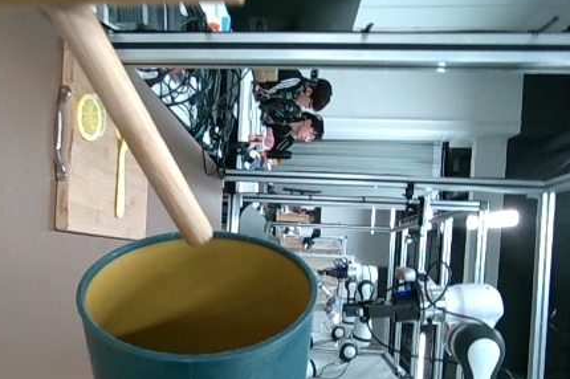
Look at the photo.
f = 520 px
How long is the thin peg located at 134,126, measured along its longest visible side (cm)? Best guess, 7.7cm.
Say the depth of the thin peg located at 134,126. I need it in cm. Roughly 13.9cm.
